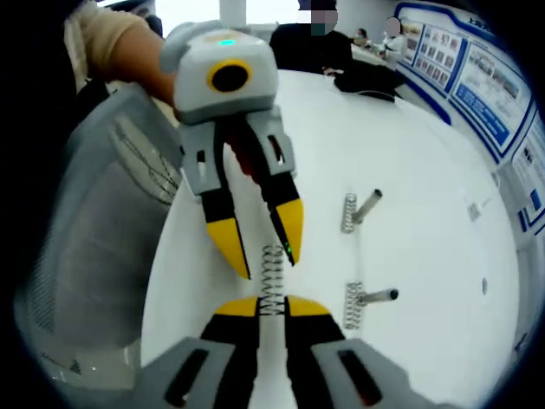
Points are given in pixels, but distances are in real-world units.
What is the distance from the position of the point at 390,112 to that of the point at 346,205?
0.415 meters

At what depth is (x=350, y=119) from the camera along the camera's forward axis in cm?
34.5

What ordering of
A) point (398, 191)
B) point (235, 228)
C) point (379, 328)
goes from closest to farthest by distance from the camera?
point (235, 228), point (379, 328), point (398, 191)

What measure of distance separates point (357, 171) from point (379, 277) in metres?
0.161

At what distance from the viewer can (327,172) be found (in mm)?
254

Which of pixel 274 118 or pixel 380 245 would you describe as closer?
pixel 274 118

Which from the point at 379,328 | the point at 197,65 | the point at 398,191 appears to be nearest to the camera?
the point at 197,65

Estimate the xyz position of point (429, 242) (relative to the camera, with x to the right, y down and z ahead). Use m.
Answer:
(0.239, 0.055, 0.197)

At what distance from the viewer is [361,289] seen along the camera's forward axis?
16.8 centimetres

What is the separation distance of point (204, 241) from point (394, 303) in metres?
0.236

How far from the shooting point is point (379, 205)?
8.94 inches

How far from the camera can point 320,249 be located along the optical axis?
19.3cm

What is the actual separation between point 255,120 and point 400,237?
0.229m

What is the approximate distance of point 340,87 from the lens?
0.432 meters

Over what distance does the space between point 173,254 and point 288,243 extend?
0.140m

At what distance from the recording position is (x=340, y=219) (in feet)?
0.701

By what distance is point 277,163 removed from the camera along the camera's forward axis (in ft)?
0.438

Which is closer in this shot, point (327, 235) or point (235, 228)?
point (235, 228)

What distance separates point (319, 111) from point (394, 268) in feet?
1.087

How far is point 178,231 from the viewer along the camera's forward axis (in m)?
0.198

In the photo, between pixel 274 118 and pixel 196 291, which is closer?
pixel 274 118

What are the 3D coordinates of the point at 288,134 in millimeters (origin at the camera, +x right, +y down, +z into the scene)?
(26, -119, 296)

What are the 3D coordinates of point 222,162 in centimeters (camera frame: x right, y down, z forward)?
(-4.0, -3.3, 13.8)
